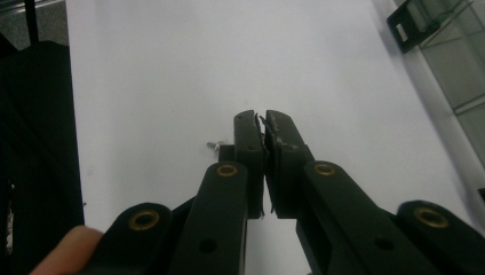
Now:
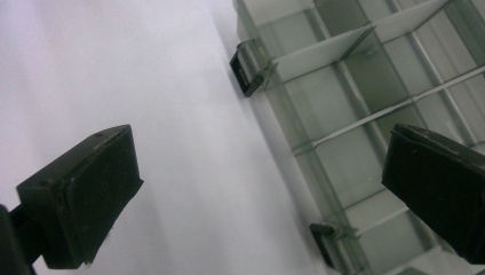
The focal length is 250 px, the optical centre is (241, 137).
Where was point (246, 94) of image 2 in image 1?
[403, 50]
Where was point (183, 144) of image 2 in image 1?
[332, 94]
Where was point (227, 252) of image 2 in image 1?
hidden
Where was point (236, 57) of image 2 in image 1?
[401, 10]
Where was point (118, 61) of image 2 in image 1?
[270, 16]
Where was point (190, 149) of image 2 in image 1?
[339, 99]
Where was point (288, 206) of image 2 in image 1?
[447, 168]
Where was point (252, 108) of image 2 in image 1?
[404, 65]
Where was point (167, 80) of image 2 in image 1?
[317, 35]
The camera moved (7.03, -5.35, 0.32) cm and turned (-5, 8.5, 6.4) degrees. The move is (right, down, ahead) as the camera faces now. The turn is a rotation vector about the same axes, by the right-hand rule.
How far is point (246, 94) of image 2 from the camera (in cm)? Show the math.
In image 1: (403, 50)
Lens distortion: small
Without the rotation = (403, 50) rotated by (5, -8.5, -6.4) degrees = (348, 18)
Parallax in x = 348 - 246 = 102 px
Pixels from centre = 348 - 241 = 107 px
Depth = (focal length * move right - pixels from centre * move ahead) / parallax = (250 * 7.03 - 107 * 0.32) / 102 = (1757.5 - 34.24) / 102 = 1723.26 / 102 = 16.9 cm
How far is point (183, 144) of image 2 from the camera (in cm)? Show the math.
In image 1: (332, 94)
Lens distortion: small
Without the rotation = (332, 94) rotated by (5, -8.5, -6.4) degrees = (287, 66)
Parallax in x = 287 - 183 = 104 px
Pixels from centre = 287 - 241 = 46 px
Depth = (focal length * move right - pixels from centre * move ahead) / parallax = (250 * 7.03 - 46 * 0.32) / 104 = (1757.5 - 14.72) / 104 = 1742.78 / 104 = 16.8 cm
